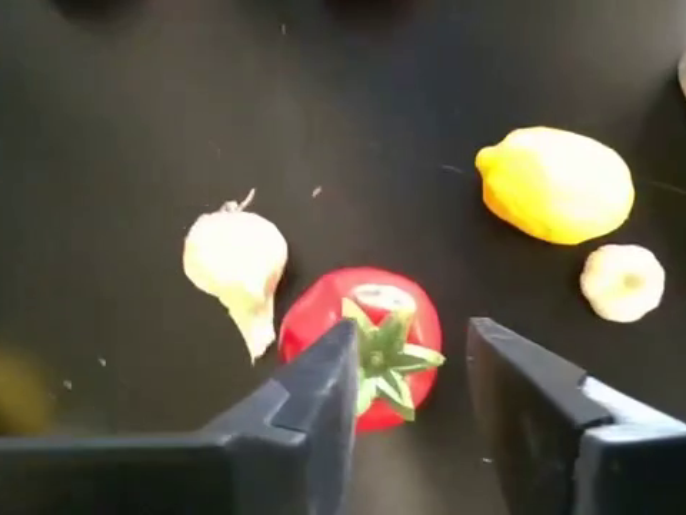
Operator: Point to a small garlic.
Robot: [622, 281]
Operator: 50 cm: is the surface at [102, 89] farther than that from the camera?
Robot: No
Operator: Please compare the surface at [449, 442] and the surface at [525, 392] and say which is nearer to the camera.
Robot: The surface at [525, 392]
